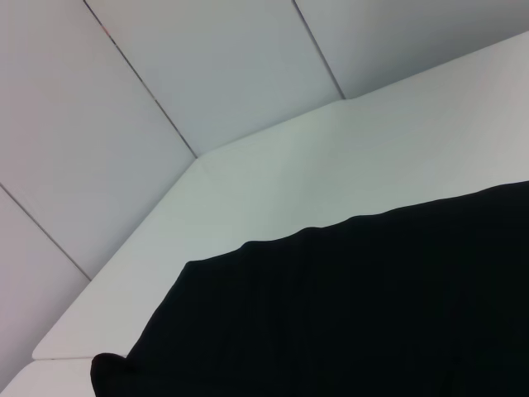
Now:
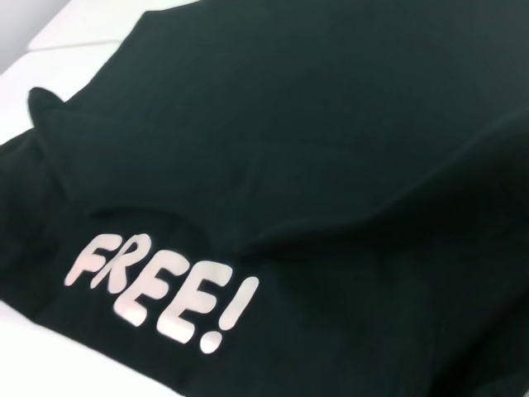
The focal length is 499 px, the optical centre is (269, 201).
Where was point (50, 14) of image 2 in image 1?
[52, 314]
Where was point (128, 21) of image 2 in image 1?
[132, 332]
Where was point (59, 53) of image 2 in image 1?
[60, 370]
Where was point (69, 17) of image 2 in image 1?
[71, 320]
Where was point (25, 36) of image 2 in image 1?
[25, 342]
